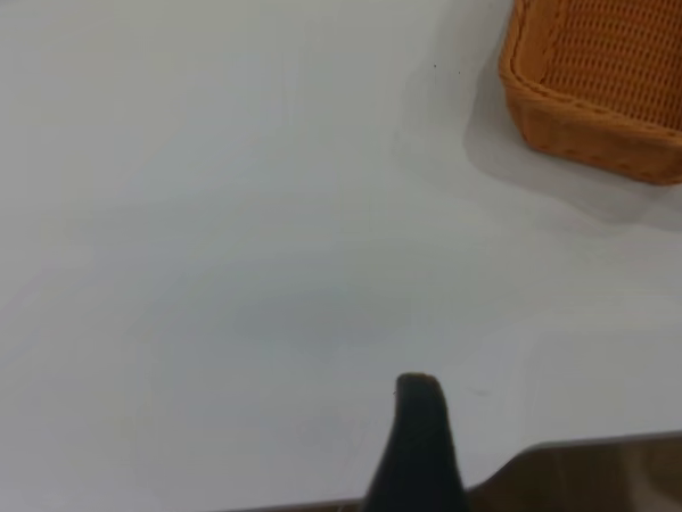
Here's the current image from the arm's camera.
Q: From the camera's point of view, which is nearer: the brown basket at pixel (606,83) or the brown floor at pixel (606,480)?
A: brown basket
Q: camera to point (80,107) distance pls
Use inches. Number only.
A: 23.3
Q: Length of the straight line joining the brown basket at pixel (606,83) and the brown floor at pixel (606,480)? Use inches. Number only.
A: 31.8
